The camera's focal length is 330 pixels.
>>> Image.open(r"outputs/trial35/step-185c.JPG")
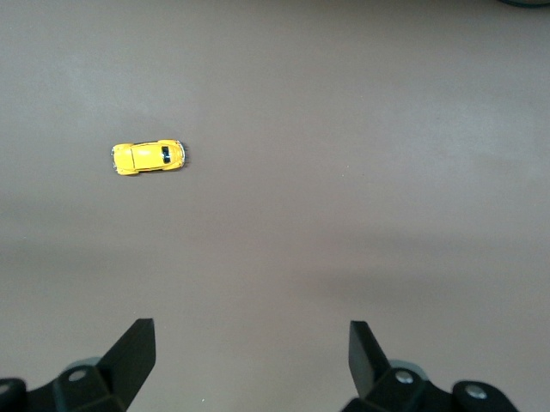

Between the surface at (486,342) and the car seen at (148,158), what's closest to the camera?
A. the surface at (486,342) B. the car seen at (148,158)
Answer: B.
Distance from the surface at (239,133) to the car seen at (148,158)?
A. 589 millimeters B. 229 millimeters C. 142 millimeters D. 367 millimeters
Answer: C.
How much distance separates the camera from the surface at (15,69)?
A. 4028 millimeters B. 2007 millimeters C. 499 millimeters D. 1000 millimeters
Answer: C.
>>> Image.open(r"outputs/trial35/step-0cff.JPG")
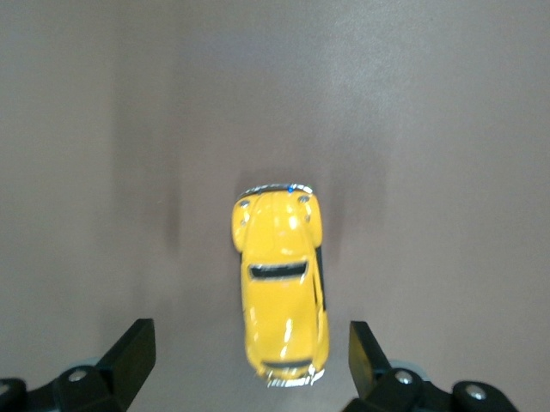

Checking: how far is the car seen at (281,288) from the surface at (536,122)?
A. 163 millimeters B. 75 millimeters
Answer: A.
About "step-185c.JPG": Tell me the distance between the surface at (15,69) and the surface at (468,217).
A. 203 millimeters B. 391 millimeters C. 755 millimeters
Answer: C.
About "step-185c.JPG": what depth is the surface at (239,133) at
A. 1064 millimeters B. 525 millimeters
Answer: B.
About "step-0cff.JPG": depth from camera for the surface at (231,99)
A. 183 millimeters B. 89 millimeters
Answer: A.
